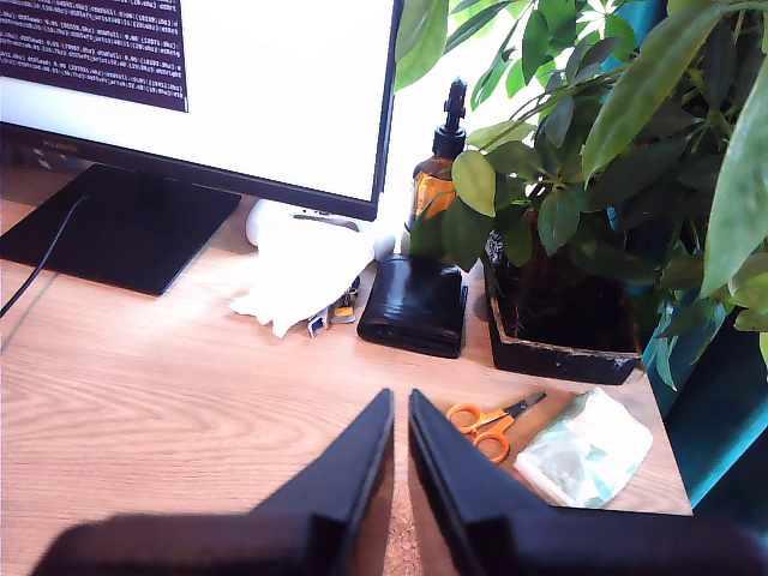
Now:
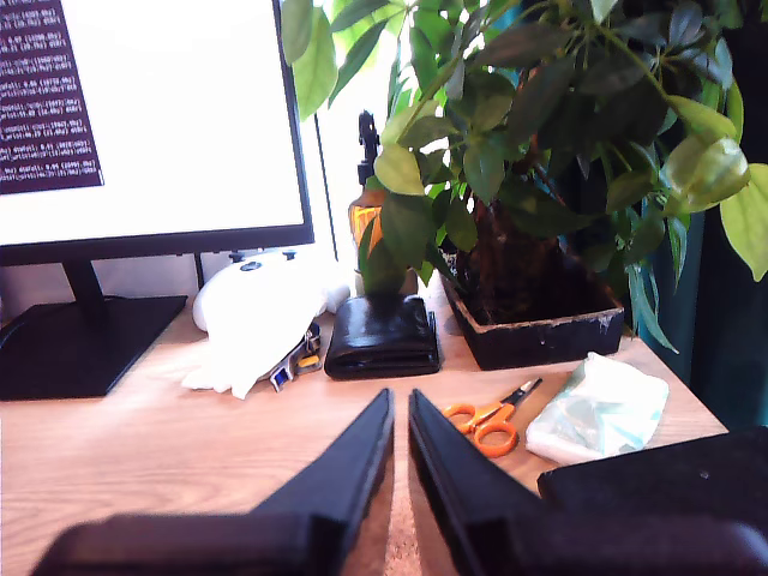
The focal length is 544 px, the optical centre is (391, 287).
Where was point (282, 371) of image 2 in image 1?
[319, 320]
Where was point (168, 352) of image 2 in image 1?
[218, 260]
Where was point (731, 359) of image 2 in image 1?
[723, 391]
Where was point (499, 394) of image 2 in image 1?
[505, 400]
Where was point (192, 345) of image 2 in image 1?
[242, 257]
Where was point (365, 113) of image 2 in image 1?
[459, 83]
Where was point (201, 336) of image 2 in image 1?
[250, 250]
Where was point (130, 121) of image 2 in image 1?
[224, 60]
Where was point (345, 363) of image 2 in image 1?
[375, 328]
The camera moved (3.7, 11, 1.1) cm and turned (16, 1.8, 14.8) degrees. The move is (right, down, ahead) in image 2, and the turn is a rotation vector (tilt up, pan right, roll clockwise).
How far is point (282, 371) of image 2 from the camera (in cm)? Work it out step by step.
In image 1: (319, 320)
Lens distortion: small
With the camera's turn undone = (319, 320) rotated by (-16, -1.8, -14.8) degrees = (329, 500)
Disparity in y = 500 - 371 = 129 px
Pixels from centre = 500 - 287 = 213 px
Depth = (focal length · move down - pixels from centre · move ahead) / disparity = (544 · 11 - 213 · 1.1) / 129 = (5984 - 234.3) / 129 = 5749.7 / 129 = 44.6 cm
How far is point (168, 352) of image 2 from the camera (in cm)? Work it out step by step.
In image 1: (218, 260)
Lens distortion: small
With the camera's turn undone = (218, 260) rotated by (-16, -1.8, -14.8) degrees = (211, 463)
Disparity in y = 463 - 352 = 111 px
Pixels from centre = 463 - 287 = 176 px
Depth = (focal length · move down - pixels from centre · move ahead) / disparity = (544 · 11 - 176 · 1.1) / 111 = (5984 - 193.6) / 111 = 5790.4 / 111 = 52.2 cm
